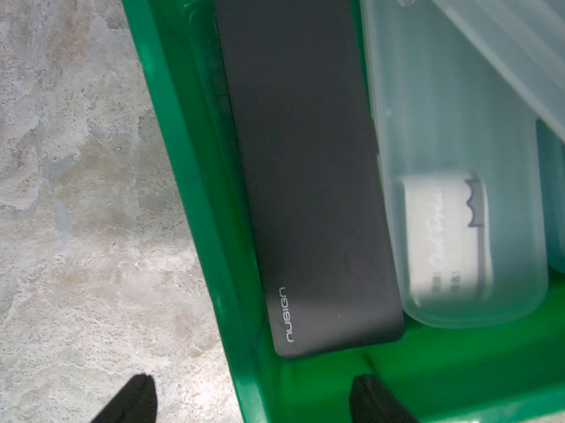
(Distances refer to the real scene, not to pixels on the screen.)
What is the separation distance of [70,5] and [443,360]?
0.290m

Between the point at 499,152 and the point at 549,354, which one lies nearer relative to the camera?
the point at 549,354

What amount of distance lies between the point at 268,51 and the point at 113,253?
0.147 metres

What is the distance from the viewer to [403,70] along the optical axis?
162mm

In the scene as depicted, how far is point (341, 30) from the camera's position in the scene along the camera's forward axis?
15.4 centimetres

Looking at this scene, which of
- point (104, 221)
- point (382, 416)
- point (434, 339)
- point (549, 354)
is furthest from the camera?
point (104, 221)

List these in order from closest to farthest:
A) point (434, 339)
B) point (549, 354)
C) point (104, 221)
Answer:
point (549, 354) → point (434, 339) → point (104, 221)

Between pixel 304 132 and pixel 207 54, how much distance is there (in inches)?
3.10

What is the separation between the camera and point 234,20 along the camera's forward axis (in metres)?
0.153

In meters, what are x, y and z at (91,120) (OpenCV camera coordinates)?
(-0.125, -0.055, 0.177)

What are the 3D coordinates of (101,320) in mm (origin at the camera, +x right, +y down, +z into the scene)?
(-119, 67, 173)

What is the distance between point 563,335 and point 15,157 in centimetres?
31.8

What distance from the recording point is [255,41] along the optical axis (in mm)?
153

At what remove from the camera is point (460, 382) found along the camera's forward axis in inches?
4.95

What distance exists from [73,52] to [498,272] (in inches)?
10.89

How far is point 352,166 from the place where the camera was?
0.497 feet

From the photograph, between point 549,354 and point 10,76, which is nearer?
point 549,354

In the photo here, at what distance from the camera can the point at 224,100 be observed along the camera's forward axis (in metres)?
0.171

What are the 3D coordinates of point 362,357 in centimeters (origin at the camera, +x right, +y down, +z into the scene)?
(4.1, 7.2, 15.2)

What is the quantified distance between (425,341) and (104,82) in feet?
0.779

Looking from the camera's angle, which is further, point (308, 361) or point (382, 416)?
point (308, 361)

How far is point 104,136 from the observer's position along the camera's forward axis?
0.177 meters

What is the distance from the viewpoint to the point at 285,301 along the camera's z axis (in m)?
0.147
